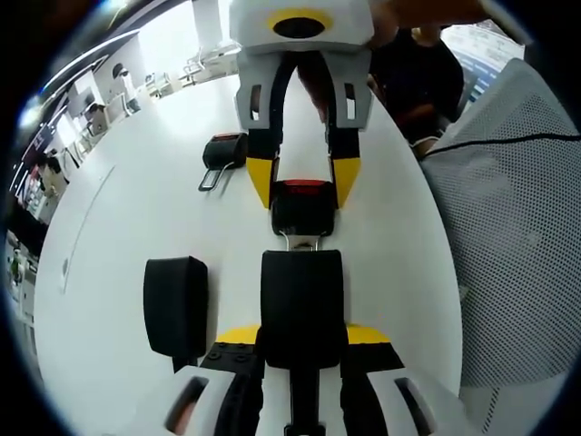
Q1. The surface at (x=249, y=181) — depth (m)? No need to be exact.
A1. About 0.19 m.

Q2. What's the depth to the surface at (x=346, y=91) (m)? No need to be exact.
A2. 0.11 m.

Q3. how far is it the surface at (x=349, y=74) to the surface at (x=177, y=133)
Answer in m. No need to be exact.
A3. approx 0.32 m

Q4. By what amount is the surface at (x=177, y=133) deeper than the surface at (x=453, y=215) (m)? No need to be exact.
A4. The gap is 0.10 m.

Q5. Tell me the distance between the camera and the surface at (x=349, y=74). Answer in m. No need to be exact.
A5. Approximately 0.10 m.

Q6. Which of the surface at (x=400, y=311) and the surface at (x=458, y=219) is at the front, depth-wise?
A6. The surface at (x=400, y=311).

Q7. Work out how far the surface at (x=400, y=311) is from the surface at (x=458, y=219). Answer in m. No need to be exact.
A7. They're about 0.12 m apart.

